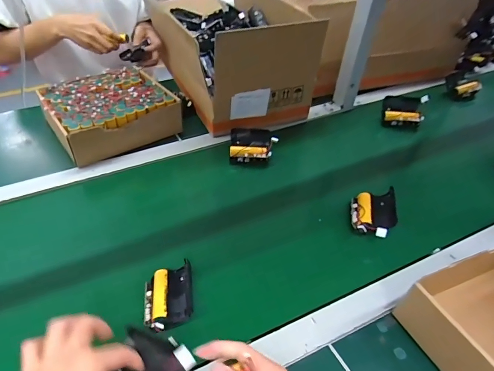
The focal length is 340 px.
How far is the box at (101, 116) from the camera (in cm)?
73.7
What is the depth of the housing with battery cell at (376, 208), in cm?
54.3
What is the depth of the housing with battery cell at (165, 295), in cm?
43.8
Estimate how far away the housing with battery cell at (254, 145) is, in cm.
68.9
